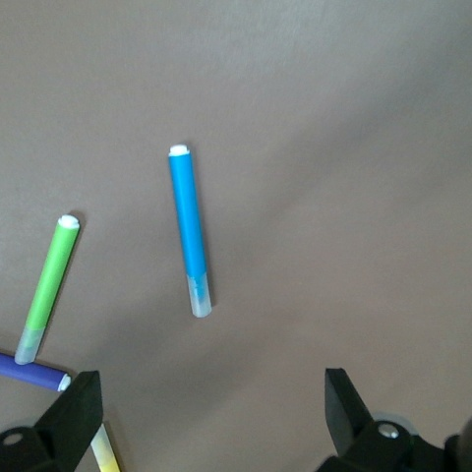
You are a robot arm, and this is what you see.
<question>Reading the image line by line, starting at the top like a page of text, which of the blue marker located at (180, 157) or the yellow marker located at (101, 446) comes earlier?</question>
<answer>the blue marker</answer>
<question>With columns numbered from the left edge, is the column shift that would bring the yellow marker located at (101, 446) to the centre positive or negative?</question>
<answer>positive</answer>
<question>If the arm must stay on the far side of the blue marker located at (180, 157) from the yellow marker located at (101, 446), which side of the blue marker located at (180, 157) should it be on, right or left?</question>
<answer>right</answer>
